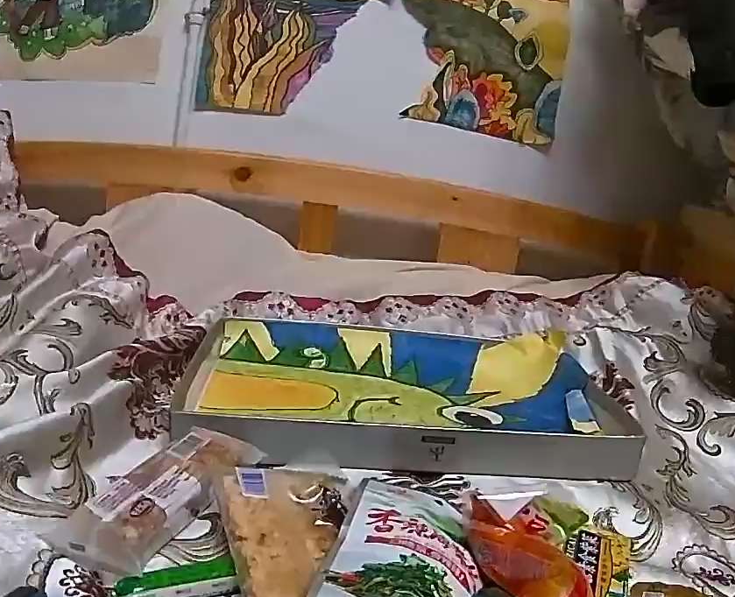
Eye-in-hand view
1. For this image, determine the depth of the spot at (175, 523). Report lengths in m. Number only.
0.302
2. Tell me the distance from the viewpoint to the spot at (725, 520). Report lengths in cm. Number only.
42.5
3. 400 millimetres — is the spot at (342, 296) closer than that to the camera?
no
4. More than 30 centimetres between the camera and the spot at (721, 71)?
yes
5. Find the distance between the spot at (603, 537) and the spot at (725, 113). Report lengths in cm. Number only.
57.4
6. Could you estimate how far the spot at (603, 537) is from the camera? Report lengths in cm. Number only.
38.0
